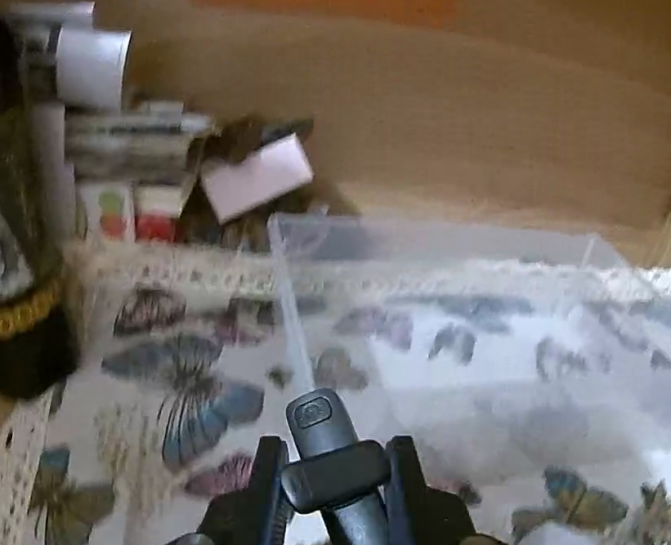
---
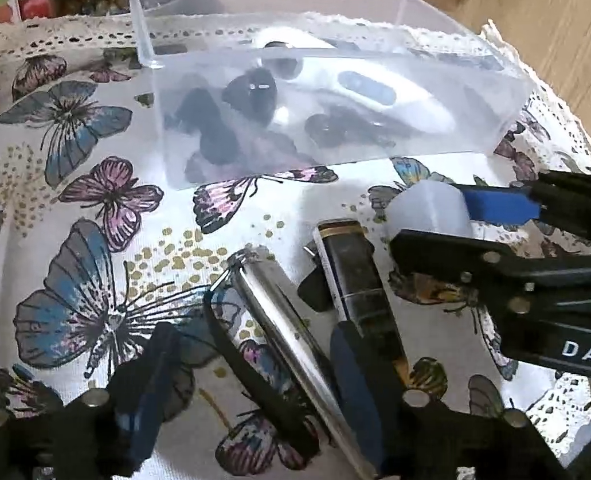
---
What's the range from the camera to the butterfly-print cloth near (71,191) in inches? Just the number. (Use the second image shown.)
5.9
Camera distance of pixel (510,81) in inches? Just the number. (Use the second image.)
7.3
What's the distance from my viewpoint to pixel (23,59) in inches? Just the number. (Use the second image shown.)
7.1
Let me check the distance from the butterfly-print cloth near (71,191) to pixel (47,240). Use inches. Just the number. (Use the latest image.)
1.2
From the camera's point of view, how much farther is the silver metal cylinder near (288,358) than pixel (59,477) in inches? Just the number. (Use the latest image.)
3.2
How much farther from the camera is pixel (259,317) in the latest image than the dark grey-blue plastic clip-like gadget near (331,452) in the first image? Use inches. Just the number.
1.0
